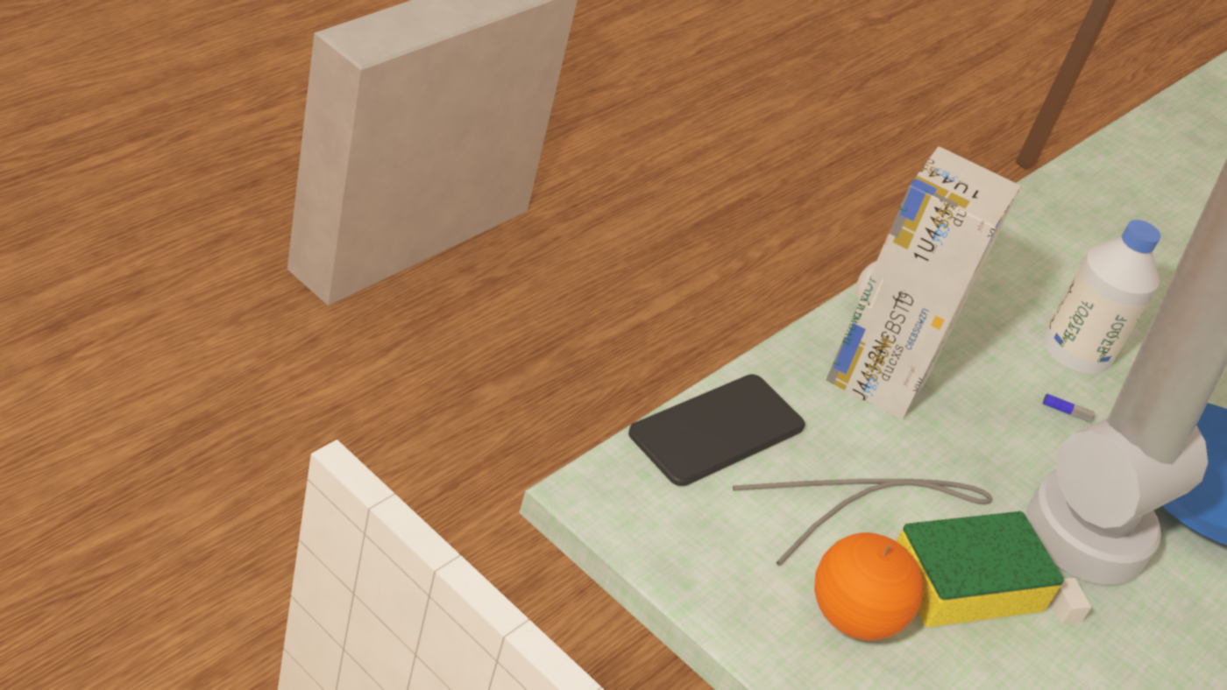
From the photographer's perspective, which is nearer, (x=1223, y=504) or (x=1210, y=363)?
(x=1210, y=363)

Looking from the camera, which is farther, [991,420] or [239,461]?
[239,461]

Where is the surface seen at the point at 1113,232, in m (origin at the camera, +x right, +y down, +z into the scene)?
(0.508, -0.114, 1.669)

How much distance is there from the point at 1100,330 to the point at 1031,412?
10.1 cm

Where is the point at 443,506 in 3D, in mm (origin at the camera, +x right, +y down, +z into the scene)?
(-248, 235, 2393)

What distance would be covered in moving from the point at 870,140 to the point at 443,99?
3.733 feet

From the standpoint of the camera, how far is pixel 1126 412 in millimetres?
1228

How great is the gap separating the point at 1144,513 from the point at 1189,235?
0.539 meters

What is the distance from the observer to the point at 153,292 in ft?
8.472

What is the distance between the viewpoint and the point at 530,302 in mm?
2761

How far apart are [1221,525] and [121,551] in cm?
144.4

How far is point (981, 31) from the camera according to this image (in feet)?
12.434

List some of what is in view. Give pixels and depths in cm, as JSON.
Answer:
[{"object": "battery", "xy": [1068, 407], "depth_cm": 143.6}]

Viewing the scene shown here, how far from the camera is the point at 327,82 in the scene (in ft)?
7.891

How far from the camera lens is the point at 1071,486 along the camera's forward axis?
1.274 m

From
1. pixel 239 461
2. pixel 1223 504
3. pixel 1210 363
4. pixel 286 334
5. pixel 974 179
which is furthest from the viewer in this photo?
pixel 286 334

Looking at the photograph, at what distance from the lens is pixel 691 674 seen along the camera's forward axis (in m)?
2.271

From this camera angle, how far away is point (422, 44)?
2413mm
